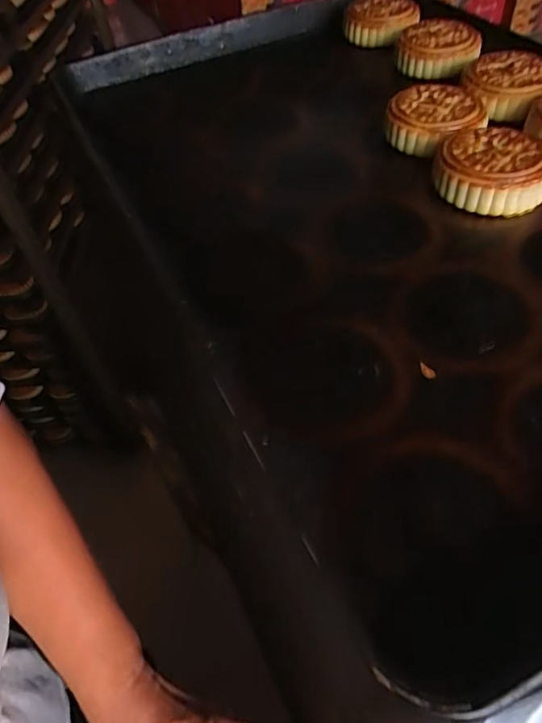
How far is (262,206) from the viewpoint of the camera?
0.407 meters

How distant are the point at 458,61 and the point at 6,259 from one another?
2.438ft

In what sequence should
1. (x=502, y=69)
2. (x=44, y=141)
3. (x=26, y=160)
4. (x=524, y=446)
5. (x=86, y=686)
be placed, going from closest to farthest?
(x=524, y=446), (x=86, y=686), (x=502, y=69), (x=26, y=160), (x=44, y=141)

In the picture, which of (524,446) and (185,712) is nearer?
(524,446)

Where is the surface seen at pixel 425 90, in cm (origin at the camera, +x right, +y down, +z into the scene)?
(12.6, -22.1, 43.1)

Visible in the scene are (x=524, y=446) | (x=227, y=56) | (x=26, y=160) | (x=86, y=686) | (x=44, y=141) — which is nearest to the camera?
(x=524, y=446)

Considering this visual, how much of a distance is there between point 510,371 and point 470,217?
144 millimetres

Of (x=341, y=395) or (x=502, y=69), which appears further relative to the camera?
(x=502, y=69)

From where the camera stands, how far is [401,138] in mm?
415

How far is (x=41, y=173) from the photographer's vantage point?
103.9 cm

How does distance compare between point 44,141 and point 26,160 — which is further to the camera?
point 44,141

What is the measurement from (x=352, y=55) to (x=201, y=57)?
0.543ft

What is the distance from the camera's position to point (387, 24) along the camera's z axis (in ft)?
1.773

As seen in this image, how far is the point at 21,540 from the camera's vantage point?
33.0cm

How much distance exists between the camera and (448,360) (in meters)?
0.288

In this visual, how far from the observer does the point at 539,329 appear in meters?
0.295

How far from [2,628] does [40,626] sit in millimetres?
87

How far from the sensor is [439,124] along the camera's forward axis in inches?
15.80

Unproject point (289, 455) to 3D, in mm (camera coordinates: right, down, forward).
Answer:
(9, 47, 265)

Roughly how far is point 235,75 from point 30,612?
0.522 metres

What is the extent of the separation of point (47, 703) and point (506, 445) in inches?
15.96

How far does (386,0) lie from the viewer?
55.5 cm

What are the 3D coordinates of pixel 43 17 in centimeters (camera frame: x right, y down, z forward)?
(-50.4, -76.3, 117.2)
